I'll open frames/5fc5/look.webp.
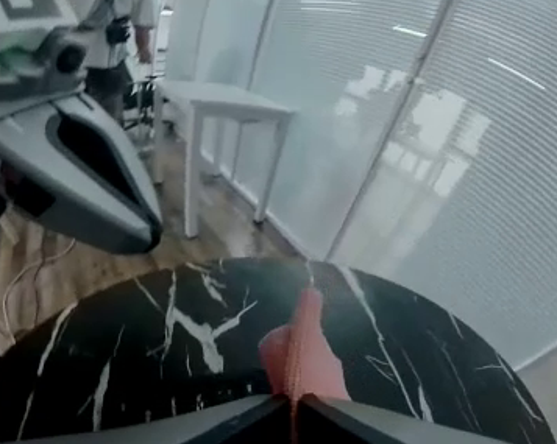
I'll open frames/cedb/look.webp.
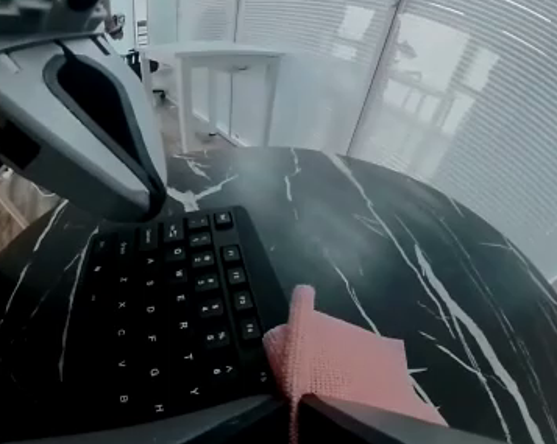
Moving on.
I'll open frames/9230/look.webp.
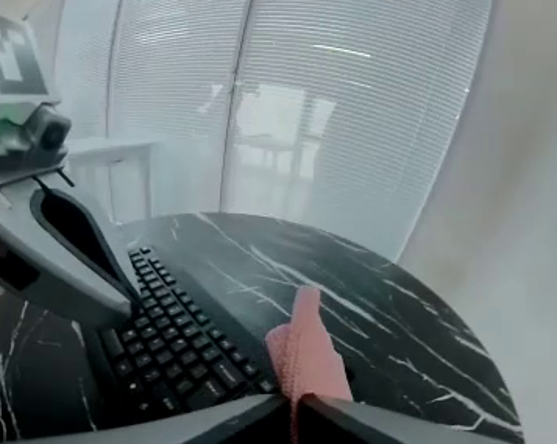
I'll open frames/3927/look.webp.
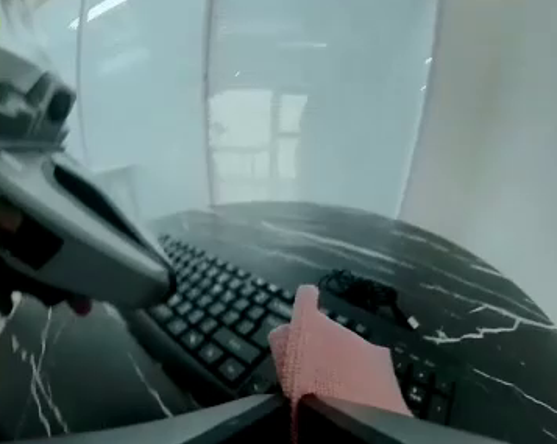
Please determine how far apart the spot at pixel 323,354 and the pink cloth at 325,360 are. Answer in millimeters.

3 millimeters

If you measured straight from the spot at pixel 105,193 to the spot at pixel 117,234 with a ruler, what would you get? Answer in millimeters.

41 millimeters

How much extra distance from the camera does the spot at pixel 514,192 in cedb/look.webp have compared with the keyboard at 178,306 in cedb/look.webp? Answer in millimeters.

502 millimeters

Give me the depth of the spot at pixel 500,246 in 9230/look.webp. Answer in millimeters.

754 millimeters

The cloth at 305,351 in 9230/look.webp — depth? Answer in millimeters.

103 millimeters

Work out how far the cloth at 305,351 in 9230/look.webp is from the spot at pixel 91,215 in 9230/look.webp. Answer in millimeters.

154 millimeters

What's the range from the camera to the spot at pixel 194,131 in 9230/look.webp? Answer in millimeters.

1365 millimeters

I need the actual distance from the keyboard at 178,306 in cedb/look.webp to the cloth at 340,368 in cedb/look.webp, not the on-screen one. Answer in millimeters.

101 millimeters

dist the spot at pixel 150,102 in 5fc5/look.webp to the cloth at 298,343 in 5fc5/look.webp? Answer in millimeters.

3022 millimeters

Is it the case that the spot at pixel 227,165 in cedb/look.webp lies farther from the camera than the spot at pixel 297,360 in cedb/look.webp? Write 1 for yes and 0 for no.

1

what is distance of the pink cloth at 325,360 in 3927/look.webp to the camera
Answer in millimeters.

107 millimeters

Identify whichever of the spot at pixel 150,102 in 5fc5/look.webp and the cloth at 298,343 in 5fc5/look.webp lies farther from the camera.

the spot at pixel 150,102 in 5fc5/look.webp

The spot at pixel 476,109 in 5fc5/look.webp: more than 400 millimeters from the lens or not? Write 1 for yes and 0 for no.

1

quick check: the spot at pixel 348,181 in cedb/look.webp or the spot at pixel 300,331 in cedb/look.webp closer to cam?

the spot at pixel 300,331 in cedb/look.webp

